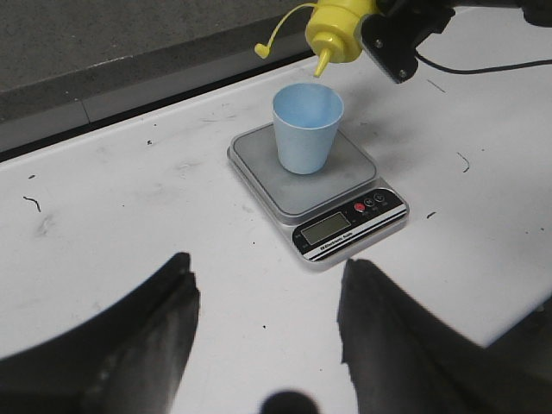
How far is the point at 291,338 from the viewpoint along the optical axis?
40.5cm

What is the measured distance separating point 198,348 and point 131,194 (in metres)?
0.213

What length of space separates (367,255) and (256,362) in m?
0.165

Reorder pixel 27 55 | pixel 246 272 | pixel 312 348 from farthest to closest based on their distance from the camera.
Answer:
pixel 27 55, pixel 246 272, pixel 312 348

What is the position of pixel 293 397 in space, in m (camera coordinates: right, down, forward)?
(0.015, 0.183, 0.372)

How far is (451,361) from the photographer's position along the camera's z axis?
71 mm

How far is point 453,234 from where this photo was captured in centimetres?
48.8

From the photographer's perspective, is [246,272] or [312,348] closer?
[312,348]

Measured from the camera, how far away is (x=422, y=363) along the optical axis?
74 mm

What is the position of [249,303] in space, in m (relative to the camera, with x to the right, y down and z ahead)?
(-0.027, 0.116, 0.427)

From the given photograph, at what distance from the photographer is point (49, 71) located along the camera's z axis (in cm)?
51.4

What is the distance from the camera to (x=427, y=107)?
25.11 inches

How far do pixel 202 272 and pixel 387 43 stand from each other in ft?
0.951

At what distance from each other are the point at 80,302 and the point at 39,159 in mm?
225

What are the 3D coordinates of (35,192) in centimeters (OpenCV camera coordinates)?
(-29.1, 0.6, 51.5)

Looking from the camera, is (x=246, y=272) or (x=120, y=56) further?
(x=120, y=56)

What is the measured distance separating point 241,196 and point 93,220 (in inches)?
6.76

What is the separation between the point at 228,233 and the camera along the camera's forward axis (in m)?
0.482

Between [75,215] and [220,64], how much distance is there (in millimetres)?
296

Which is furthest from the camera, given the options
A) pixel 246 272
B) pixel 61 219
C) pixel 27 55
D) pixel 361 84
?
pixel 361 84

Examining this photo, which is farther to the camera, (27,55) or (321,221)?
(27,55)

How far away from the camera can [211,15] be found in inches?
23.98

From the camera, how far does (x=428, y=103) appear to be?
64.5 centimetres
